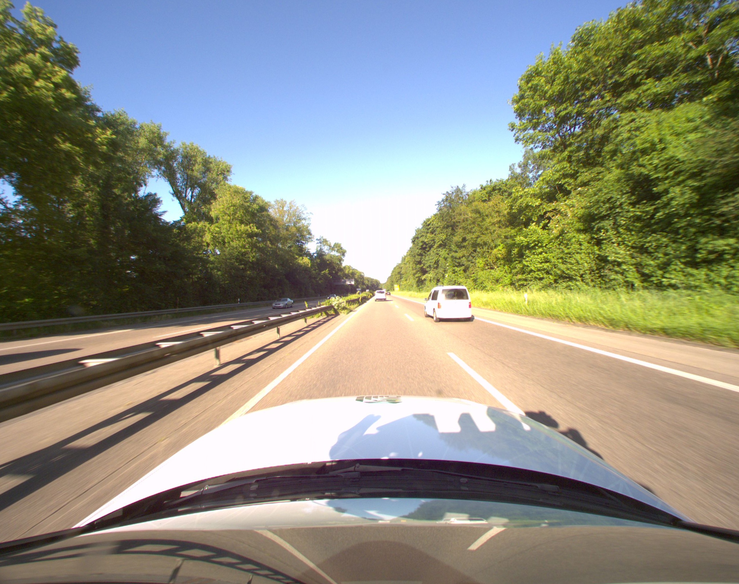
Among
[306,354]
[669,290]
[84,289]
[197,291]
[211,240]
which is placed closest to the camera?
[306,354]

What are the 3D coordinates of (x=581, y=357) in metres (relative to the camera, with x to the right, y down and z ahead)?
(4.55, 1.45, 6.08)

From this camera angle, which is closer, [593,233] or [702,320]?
[702,320]

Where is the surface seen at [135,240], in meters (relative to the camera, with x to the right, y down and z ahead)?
(-17.45, -3.62, 20.16)

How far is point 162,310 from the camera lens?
69.7 feet

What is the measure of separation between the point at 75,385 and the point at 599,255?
71.4 feet

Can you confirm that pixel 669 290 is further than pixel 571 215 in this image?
No

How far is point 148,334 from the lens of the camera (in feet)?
44.4

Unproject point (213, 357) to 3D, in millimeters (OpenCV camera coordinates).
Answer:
(-4562, 1879, 7846)

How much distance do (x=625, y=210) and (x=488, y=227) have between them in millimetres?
20922

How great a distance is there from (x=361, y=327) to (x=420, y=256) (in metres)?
56.1

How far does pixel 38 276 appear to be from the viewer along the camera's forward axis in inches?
583

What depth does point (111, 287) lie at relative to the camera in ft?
62.7

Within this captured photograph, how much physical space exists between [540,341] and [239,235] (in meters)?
40.5

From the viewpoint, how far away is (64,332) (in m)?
14.3

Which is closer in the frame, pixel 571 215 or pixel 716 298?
pixel 716 298

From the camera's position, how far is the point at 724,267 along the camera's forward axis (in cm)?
975

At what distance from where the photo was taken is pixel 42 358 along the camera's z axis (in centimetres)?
855

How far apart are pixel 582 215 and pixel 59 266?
3262cm

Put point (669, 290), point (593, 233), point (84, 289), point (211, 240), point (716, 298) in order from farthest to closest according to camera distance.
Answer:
point (211, 240), point (84, 289), point (593, 233), point (669, 290), point (716, 298)

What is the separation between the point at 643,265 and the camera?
1309 centimetres

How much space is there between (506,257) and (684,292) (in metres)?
24.6

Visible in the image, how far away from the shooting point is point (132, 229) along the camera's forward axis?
66.0ft
